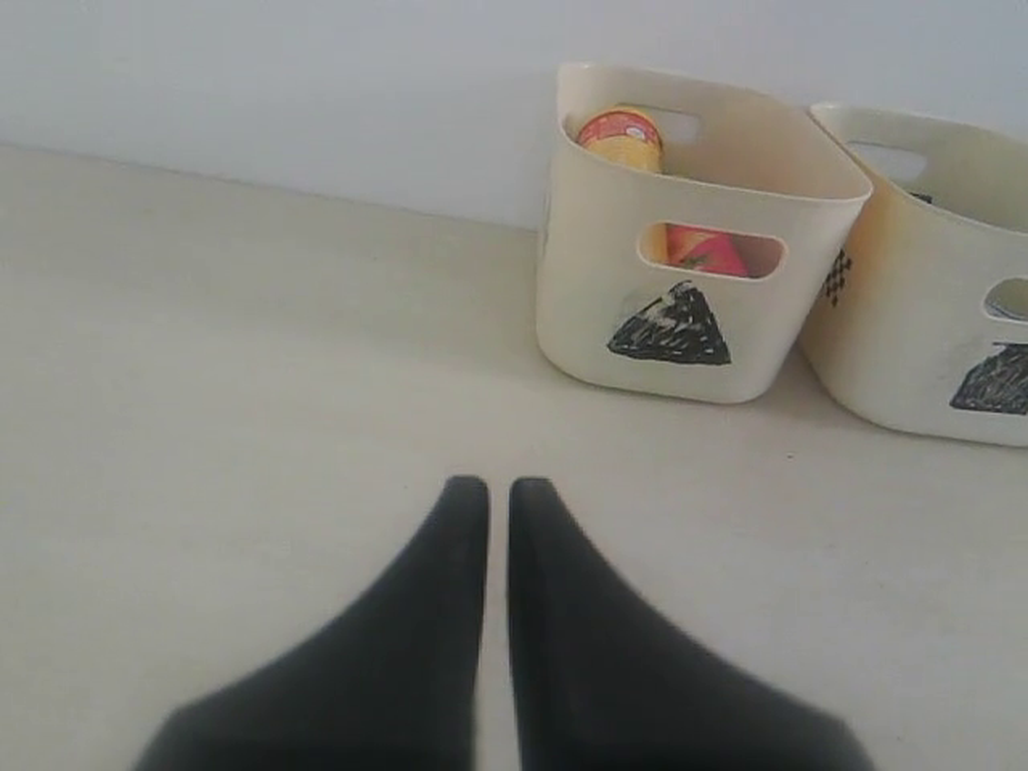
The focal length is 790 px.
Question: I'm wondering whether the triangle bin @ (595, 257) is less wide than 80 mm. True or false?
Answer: False.

